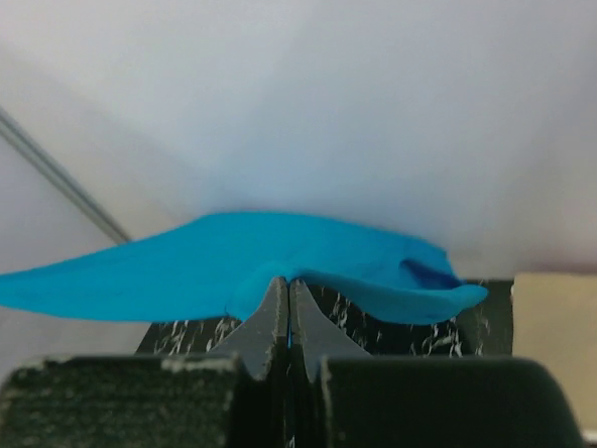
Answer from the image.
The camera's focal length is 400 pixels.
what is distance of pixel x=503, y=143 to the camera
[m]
0.504
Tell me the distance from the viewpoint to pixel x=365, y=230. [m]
0.699
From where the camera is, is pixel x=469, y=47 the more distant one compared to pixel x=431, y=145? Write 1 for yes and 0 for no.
0
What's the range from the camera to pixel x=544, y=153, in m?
0.499
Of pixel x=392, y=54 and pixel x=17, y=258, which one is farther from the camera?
pixel x=17, y=258
